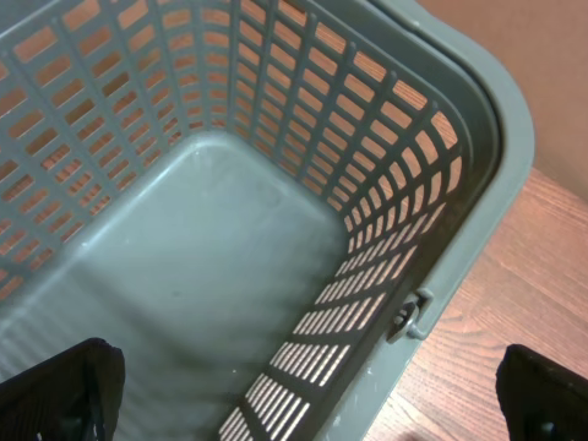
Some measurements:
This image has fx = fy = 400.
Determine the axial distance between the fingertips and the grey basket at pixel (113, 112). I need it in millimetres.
277 millimetres

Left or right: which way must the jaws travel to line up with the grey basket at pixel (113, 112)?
left

